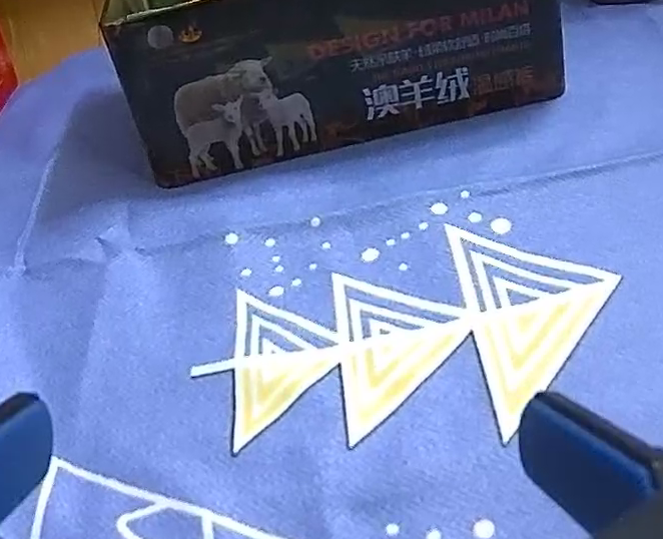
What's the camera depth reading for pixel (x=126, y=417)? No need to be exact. I'd estimate 237 mm.
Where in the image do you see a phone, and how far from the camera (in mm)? I can't see the phone here.
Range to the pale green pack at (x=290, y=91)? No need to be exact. I don't see any pale green pack in this image.
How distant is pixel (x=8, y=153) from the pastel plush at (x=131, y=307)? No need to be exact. I can't answer that: there isn't a pastel plush in the photo.
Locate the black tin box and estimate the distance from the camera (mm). (x=338, y=59), 309 mm
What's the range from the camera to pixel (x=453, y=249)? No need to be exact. The camera is 268 mm from pixel (x=453, y=249).
